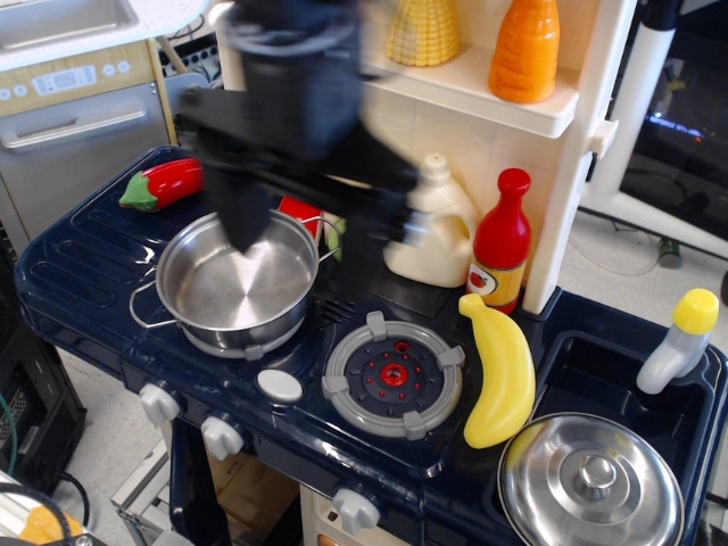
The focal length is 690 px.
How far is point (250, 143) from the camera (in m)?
0.252
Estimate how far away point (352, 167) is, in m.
0.244
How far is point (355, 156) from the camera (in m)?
0.248
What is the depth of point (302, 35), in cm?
21.0
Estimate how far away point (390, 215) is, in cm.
25.5
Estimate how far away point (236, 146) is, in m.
0.277
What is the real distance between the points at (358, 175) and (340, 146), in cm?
1.6
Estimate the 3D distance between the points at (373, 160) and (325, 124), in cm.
2.1
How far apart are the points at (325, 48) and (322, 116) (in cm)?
3.1
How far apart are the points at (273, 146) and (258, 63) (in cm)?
4.0
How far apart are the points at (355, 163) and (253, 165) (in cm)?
4.7
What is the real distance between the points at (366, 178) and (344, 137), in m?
0.023
